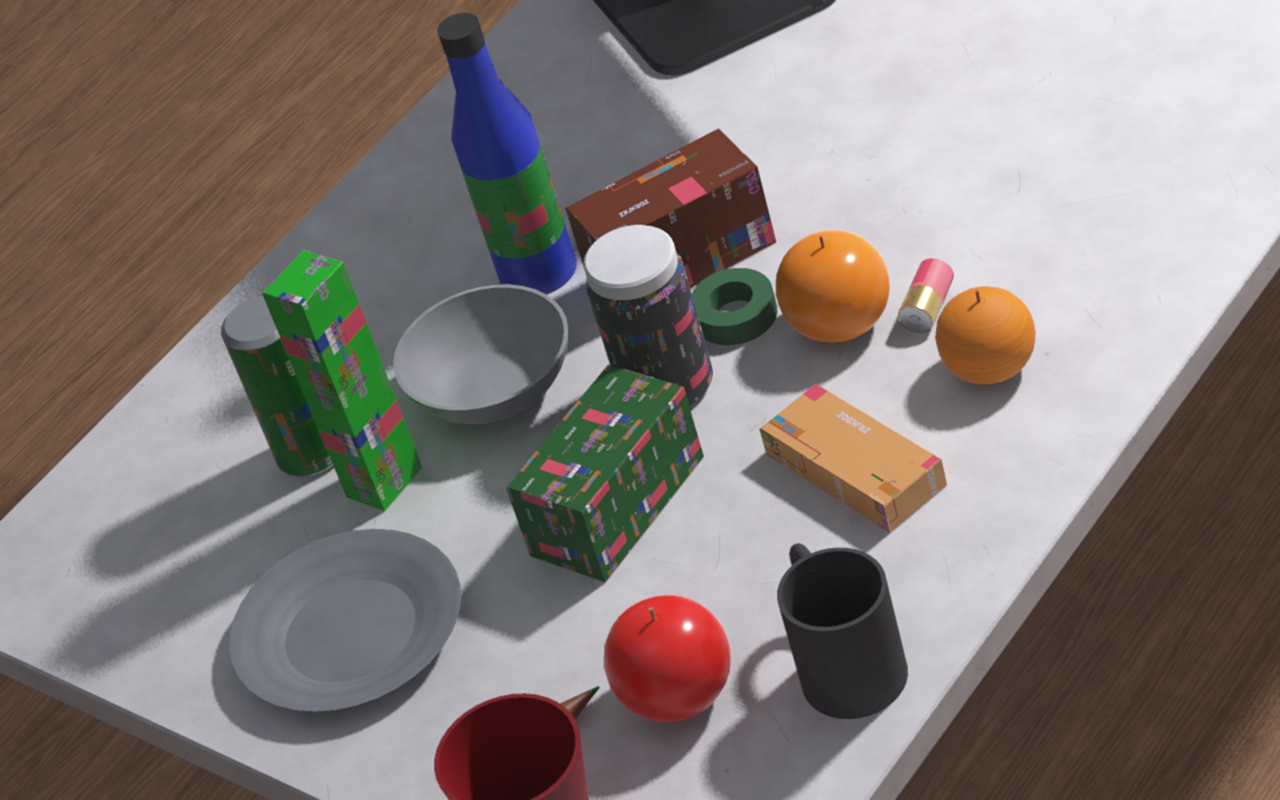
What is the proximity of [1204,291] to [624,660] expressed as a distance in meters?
0.509

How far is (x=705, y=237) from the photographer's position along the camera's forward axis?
7.067 ft

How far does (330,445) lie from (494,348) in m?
0.169

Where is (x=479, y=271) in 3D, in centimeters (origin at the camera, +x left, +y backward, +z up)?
(12.1, -224.2, 9.7)

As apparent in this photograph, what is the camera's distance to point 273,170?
3.501 m

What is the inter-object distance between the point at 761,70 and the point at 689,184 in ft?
0.767

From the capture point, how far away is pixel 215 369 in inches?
87.70

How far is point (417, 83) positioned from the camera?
3.562 metres

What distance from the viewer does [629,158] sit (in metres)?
2.299

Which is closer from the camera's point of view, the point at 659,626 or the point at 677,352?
the point at 659,626

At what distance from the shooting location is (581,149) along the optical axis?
2320mm

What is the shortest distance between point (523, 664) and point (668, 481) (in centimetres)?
16.6

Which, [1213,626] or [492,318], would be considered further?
[1213,626]

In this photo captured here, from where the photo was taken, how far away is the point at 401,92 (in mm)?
3556

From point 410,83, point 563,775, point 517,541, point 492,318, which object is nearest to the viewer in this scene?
point 563,775

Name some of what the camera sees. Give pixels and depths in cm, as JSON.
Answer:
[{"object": "battery", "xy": [926, 295], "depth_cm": 207.7}]

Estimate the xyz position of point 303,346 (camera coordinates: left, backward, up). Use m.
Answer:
(0.223, -1.980, 0.036)

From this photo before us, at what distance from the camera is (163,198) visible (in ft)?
11.514
